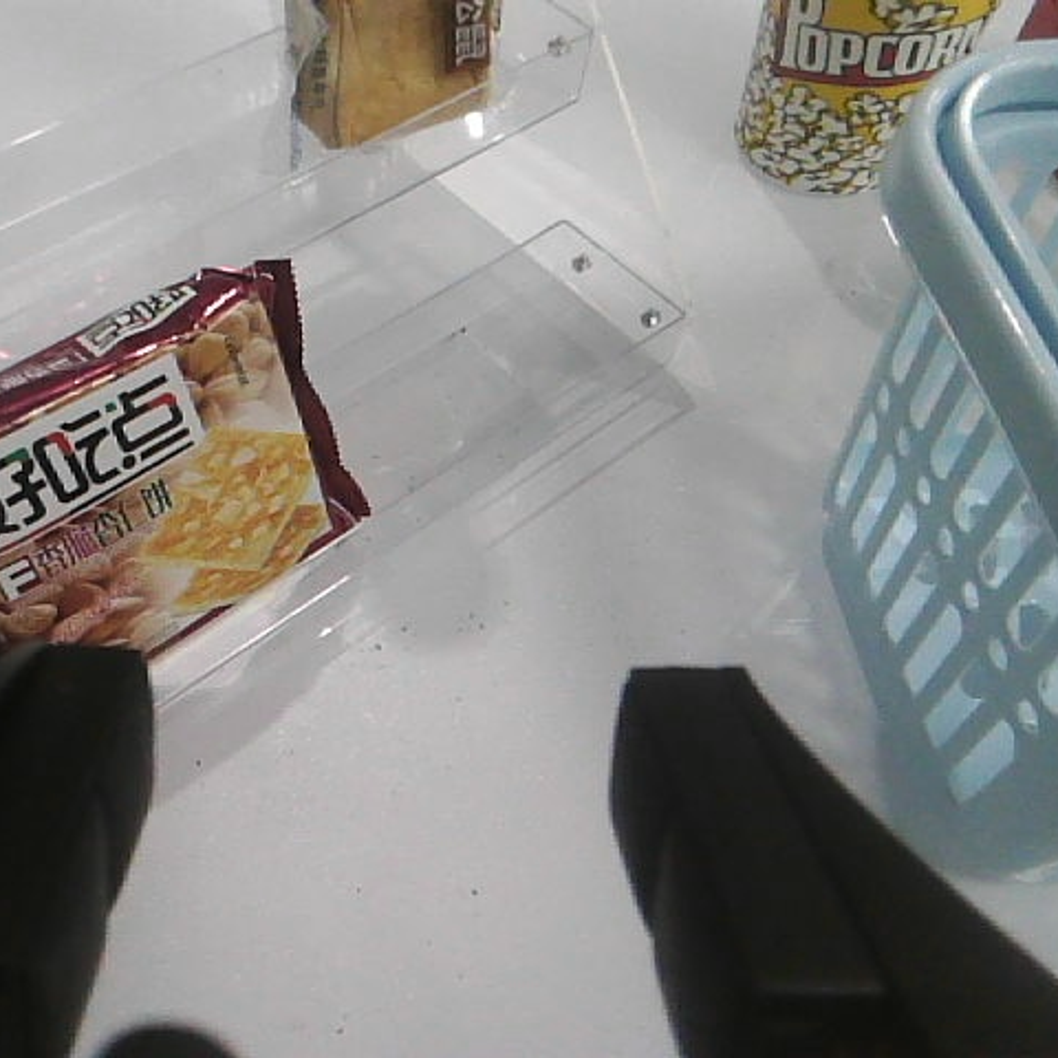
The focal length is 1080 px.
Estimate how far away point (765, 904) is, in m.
0.078
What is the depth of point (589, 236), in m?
0.547
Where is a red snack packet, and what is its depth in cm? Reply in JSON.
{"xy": [117, 486], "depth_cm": 34.0}
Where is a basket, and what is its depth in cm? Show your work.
Position in the image: (964, 527)
Edge pixels: (964, 62), (964, 867)
Span in pixels = 867 - 62 = 805 px
Actual span ≈ 25.4 cm
Depth = focal length * actual span / span in pixels = 1080 * 25.4 / 805 = 34.1 cm
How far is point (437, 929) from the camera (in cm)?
35.3
